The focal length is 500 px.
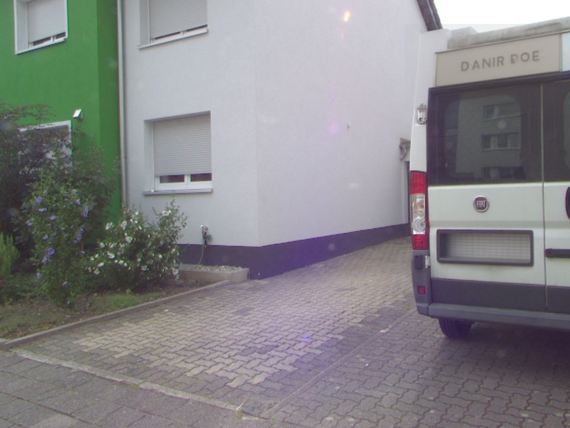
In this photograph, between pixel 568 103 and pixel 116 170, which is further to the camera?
pixel 116 170

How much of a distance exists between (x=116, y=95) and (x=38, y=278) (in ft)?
12.0

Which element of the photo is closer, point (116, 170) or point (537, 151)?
point (537, 151)

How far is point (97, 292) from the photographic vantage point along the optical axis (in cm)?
749

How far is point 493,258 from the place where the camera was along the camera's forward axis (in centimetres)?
359

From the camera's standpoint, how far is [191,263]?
29.1 ft

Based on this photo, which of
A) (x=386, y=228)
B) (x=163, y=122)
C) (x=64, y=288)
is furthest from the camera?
(x=386, y=228)

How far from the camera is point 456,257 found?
3766 mm

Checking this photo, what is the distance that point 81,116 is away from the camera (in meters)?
9.67

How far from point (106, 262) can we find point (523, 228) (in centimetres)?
550

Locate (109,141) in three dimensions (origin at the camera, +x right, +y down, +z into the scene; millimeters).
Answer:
(-3271, -1317, 9513)

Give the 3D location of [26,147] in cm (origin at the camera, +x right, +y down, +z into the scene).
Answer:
(-440, -110, 877)

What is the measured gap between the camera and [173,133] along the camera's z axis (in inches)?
368

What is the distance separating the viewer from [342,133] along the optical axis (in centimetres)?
1048

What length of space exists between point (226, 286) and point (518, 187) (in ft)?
16.5

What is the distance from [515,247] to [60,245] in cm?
524

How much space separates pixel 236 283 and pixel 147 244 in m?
1.47

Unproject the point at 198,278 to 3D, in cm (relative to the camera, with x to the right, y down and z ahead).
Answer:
(-135, 97, 796)

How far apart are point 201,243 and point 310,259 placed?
205 cm

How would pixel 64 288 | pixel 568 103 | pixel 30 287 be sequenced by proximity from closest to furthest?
pixel 568 103, pixel 64 288, pixel 30 287

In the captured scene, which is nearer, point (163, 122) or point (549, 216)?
point (549, 216)

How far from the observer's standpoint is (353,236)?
10829 mm

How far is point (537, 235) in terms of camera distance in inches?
134
